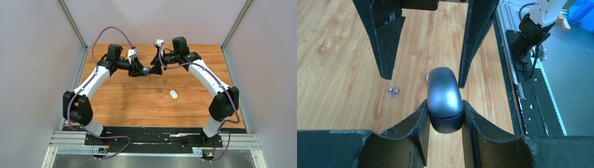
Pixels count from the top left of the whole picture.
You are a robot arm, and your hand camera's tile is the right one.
Operator: Would a ruler show the case at column 444, row 94 as wider than 40 millimeters? Yes or no?
Robot: No
Operator: Please estimate the real-world length of the case at column 444, row 94, taking its longest visible dimension. In mm, please.
Robot: 56
Operator: How far away from the viewer does the case at column 444, row 94 sit in mm?
Robot: 112
